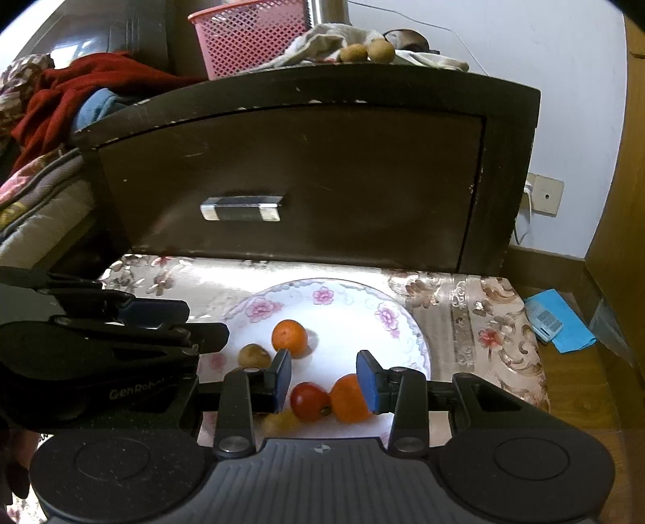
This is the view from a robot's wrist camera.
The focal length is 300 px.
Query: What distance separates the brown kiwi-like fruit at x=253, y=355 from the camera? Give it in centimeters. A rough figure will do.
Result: About 23 cm.
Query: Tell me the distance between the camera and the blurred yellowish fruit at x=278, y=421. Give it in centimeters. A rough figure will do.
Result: About 18 cm.
